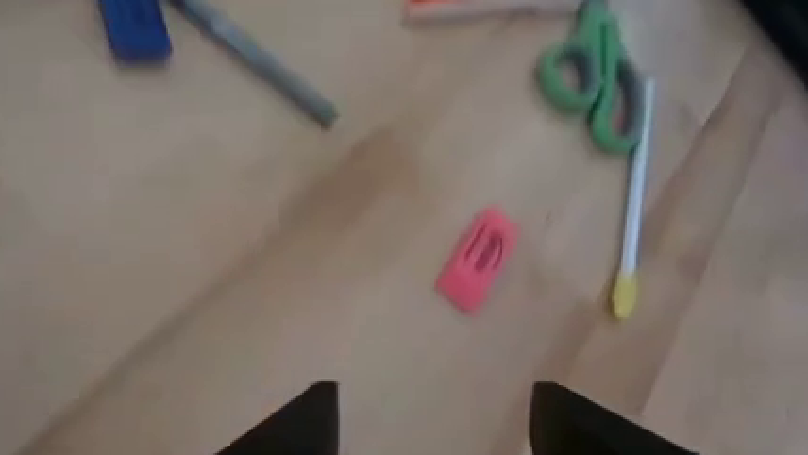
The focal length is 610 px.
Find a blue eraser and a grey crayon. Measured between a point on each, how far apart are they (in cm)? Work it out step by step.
Blue eraser: at (144, 19), depth ≈ 22.8 cm
Grey crayon: at (185, 0), depth ≈ 24.2 cm
Difference across the image ≈ 1.8 cm
Depth difference = 24.2 - 22.8 = 1.4 cm
Total distance = √(difference across the image² + depth difference²) = √(1.8² + 1.4²) = 2.3 cm
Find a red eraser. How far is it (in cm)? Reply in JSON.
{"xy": [488, 242], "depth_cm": 27.7}
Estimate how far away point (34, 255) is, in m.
0.194
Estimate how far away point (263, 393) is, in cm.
21.5
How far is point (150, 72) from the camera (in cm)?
23.0
